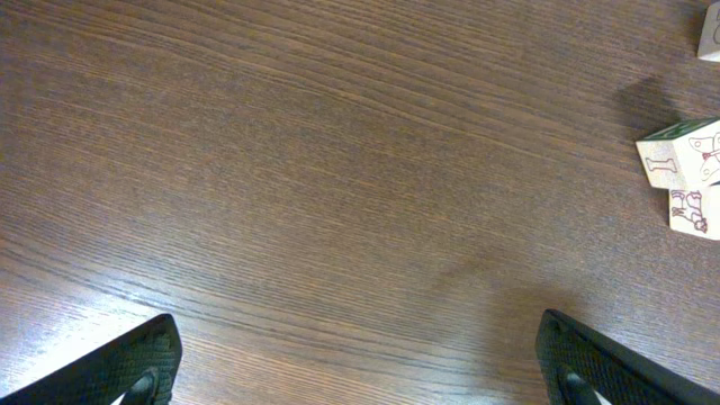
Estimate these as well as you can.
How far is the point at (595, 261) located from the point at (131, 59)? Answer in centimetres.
About 32.2 cm
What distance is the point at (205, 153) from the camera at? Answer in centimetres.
About 23.2 cm
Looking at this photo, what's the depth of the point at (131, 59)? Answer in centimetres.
About 22.6 cm
